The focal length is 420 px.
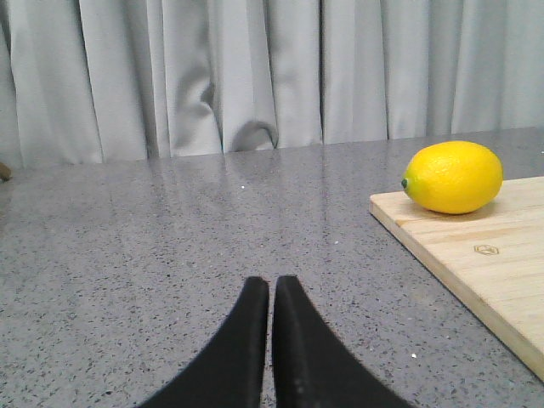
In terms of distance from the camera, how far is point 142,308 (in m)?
0.295

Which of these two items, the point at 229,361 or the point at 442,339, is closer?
the point at 229,361

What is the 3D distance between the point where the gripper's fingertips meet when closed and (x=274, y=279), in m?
0.209

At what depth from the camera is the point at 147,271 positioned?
34.5cm

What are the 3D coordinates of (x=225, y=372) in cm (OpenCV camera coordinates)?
(-0.8, 3.1, 7.0)

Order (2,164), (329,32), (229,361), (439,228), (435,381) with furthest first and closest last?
(329,32) → (2,164) → (439,228) → (435,381) → (229,361)

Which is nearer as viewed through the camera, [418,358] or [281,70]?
[418,358]

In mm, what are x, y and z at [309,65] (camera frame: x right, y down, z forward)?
(64, -208, 721)

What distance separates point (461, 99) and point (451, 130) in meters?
0.057

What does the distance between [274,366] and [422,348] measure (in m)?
0.170

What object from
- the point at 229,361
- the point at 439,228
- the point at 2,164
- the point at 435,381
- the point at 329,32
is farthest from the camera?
the point at 329,32

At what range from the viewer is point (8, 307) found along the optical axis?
307 mm

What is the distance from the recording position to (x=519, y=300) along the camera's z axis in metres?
0.250

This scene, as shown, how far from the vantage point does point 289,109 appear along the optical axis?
2.461ft

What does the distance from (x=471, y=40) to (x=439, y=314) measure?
0.616 metres

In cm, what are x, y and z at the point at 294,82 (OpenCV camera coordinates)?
(3.8, -18.4, 73.6)

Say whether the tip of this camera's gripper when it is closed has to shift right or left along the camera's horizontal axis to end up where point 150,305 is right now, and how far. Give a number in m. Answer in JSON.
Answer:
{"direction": "left", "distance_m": 0.086}

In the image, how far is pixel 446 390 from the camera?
0.212 meters

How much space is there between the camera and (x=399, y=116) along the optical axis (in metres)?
0.769

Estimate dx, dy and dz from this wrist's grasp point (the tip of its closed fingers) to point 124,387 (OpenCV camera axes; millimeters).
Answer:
(-79, 74, 110)

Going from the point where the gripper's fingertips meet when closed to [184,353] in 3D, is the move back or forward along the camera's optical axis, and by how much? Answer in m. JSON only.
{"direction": "forward", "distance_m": 0.133}

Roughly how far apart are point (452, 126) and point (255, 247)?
0.568 meters

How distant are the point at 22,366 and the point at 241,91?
1.772 ft

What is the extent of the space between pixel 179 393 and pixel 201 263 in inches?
11.60

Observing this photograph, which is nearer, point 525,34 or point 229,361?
point 229,361

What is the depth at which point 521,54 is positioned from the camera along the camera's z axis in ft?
2.513

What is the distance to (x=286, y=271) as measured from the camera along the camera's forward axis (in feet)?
1.084
